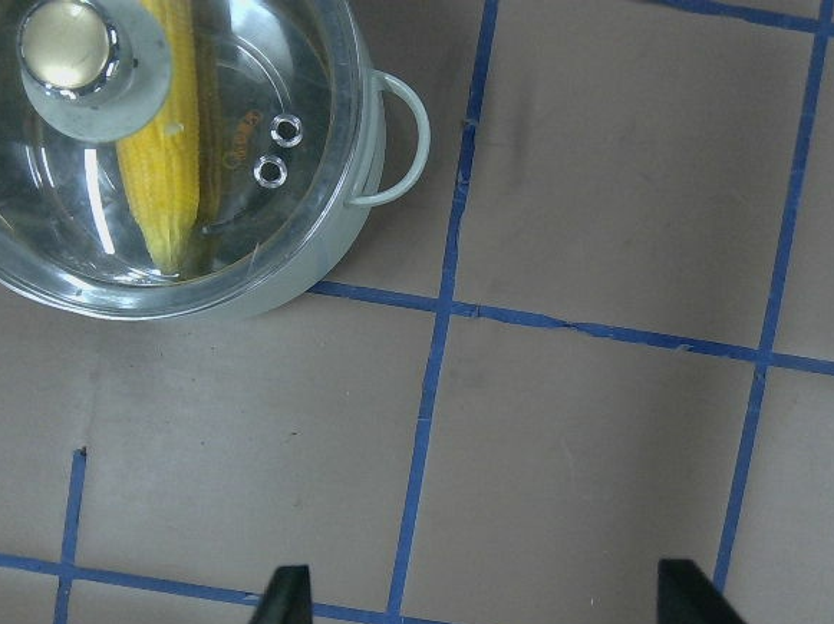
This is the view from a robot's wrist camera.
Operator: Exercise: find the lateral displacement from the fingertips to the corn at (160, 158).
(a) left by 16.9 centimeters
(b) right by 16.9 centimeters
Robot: (a) left by 16.9 centimeters
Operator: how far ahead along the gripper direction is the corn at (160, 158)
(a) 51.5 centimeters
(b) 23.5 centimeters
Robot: (b) 23.5 centimeters
